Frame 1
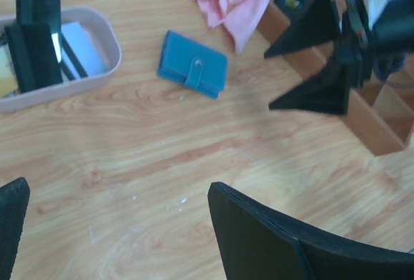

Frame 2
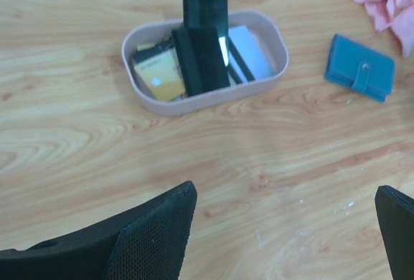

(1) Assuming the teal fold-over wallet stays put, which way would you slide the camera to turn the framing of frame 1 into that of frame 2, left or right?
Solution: Left
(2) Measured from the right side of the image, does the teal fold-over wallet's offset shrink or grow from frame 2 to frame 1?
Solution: Grow
